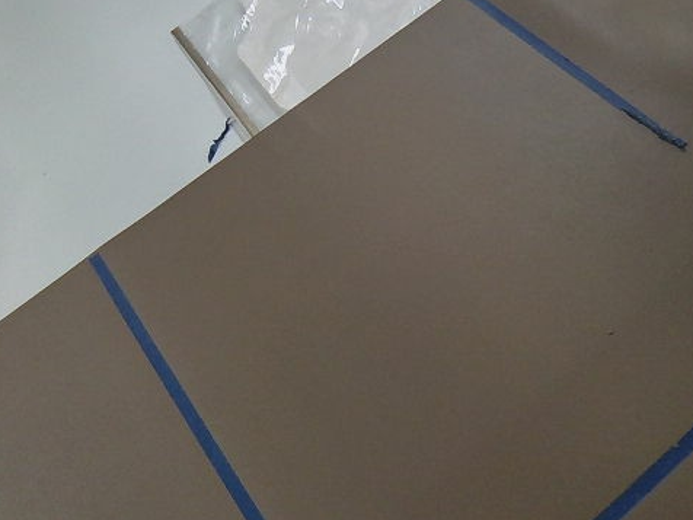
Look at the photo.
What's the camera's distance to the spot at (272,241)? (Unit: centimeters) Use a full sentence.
From the viewpoint of this photo, the spot at (272,241) is 54.4 centimeters away.
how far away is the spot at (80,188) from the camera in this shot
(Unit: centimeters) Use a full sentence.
The distance between the lens and the spot at (80,188) is 75.0 centimeters.
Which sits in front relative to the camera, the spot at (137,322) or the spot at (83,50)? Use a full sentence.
Comparing how far the spot at (137,322) and the spot at (83,50) are from the camera, the nearer is the spot at (137,322).
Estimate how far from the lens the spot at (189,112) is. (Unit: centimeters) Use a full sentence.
The distance from the camera to the spot at (189,112) comes out to 76.0 centimeters.
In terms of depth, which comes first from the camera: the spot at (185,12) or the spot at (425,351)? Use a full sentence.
Measured from the camera, the closer of the spot at (185,12) and the spot at (425,351) is the spot at (425,351).
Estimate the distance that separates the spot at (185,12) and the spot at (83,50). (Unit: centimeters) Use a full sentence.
The segment joining the spot at (185,12) and the spot at (83,50) has a length of 13.4 centimeters.
